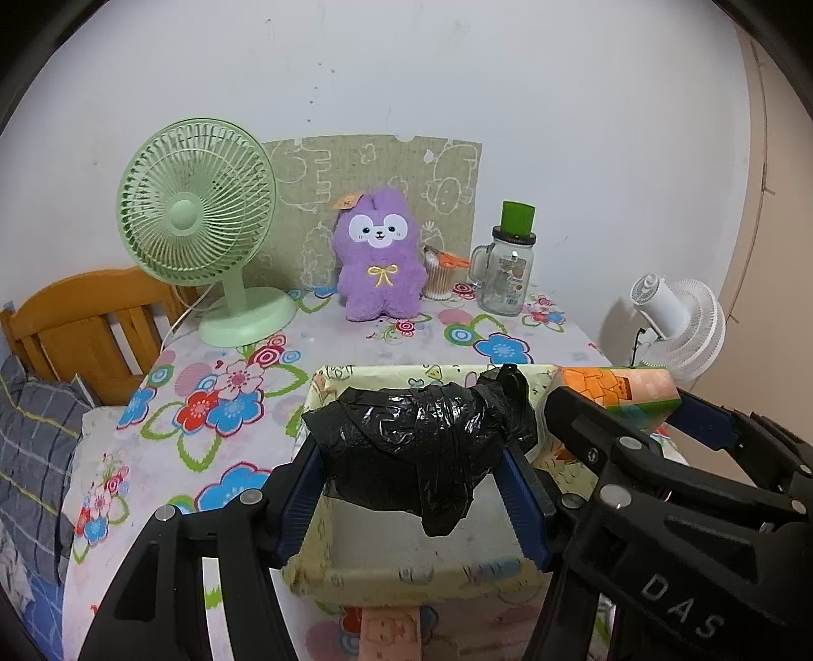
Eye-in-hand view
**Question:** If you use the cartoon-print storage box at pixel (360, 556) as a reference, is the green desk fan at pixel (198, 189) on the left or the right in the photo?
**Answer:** Left

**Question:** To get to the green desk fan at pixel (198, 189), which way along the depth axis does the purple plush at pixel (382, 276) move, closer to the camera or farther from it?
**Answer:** Closer

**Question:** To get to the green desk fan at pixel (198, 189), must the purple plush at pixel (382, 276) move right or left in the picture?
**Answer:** Left

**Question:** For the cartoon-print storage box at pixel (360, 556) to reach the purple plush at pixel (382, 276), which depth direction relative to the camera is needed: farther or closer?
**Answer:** Farther

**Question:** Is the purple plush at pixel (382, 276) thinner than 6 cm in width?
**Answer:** No

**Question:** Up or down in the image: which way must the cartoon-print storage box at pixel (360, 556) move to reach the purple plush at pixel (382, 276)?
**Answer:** Up

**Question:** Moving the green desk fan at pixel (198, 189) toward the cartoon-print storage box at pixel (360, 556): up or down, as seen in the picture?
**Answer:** Down

